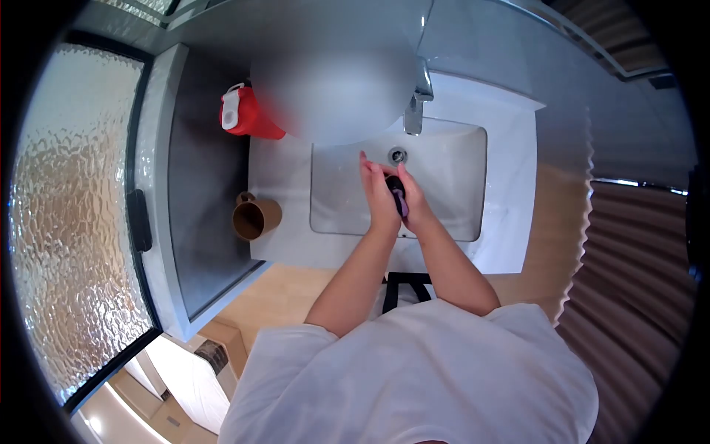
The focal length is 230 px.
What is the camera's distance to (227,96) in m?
0.314

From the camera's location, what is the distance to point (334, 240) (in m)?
0.585

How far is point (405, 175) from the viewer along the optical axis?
363mm

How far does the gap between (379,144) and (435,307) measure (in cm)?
47.6

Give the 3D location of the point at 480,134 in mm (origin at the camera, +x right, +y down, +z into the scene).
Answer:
(315, -227, 490)

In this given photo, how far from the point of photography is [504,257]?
53.8cm

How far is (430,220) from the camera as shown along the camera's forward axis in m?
0.386

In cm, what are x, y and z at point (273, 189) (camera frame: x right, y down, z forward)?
(-21.6, -8.4, 55.3)

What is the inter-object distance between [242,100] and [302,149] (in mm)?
220

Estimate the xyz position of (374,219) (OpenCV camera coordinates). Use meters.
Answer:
(0.028, -0.005, 0.391)

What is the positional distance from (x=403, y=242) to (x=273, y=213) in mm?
339

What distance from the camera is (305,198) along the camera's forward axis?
1.807ft

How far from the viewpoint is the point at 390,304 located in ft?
1.495

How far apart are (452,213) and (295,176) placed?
0.430 metres

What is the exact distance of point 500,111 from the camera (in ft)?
1.497

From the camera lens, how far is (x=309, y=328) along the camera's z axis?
0.348 meters
